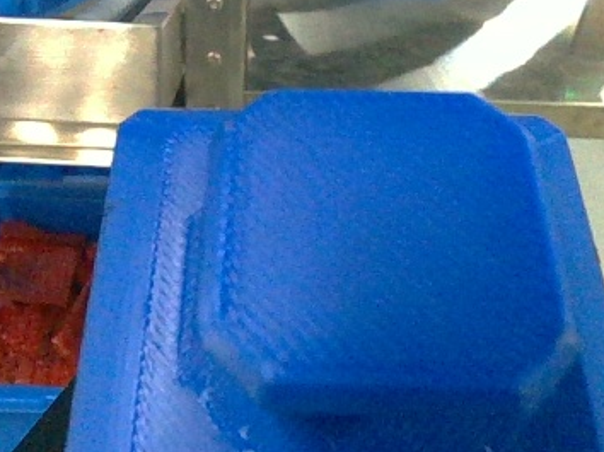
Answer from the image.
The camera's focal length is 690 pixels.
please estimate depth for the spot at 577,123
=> about 72.7 cm
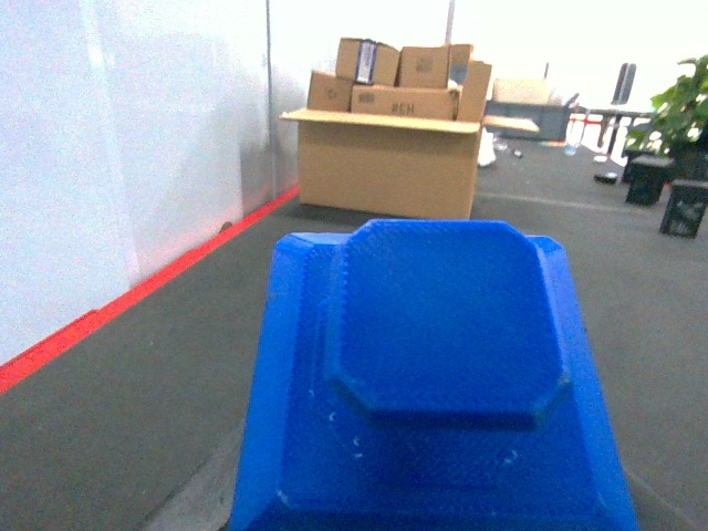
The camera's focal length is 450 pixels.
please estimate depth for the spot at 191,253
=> about 90.1 cm
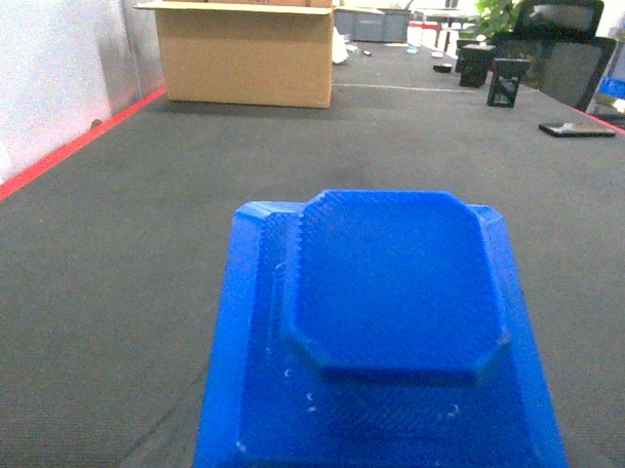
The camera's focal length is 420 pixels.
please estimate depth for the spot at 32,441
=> about 30.1 cm
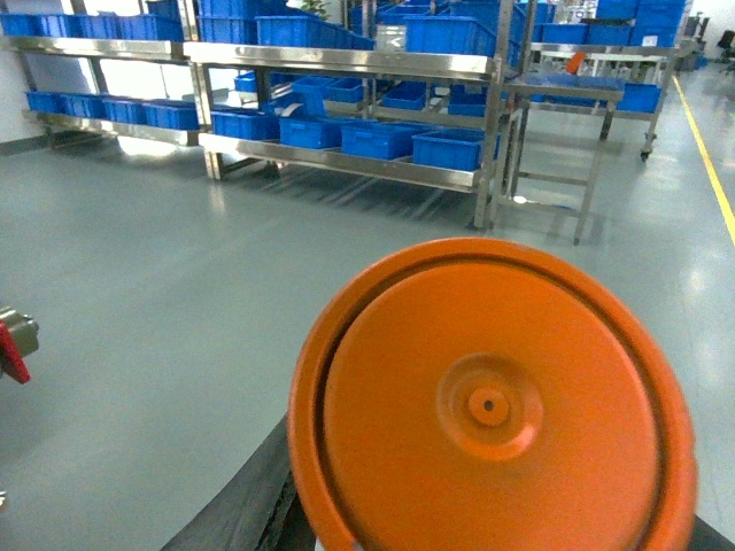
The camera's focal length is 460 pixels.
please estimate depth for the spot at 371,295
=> about 7.0 cm
